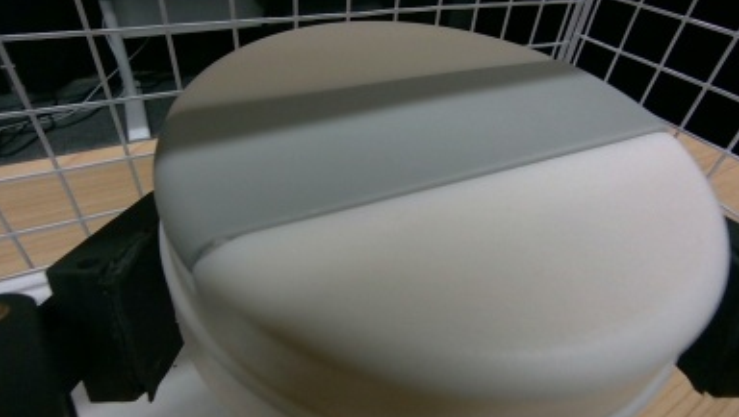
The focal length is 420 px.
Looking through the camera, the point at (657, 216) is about 6 centimeters away.
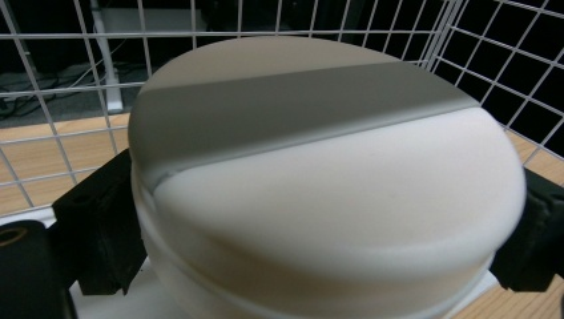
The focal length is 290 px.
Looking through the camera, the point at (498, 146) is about 7 centimeters away.
